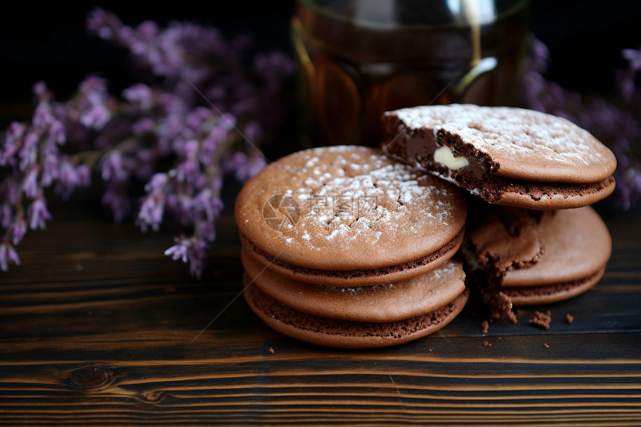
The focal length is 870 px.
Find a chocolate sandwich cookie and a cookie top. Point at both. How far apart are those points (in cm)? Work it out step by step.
Chocolate sandwich cookie: at (504, 153), depth: about 26.0 cm
Cookie top: at (518, 142), depth: about 27.0 cm
Gap in the image plane: about 0.8 cm
Depth gap = 27.0 - 26.0 = 1.0 cm
Straight-line distance = sqrt(gap in the image plane^2 + depth gap^2) = sqrt(0.8^2 + 1.0^2) = 1.3 cm
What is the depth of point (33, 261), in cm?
31.5
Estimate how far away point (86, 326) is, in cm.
28.3
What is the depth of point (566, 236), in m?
0.289
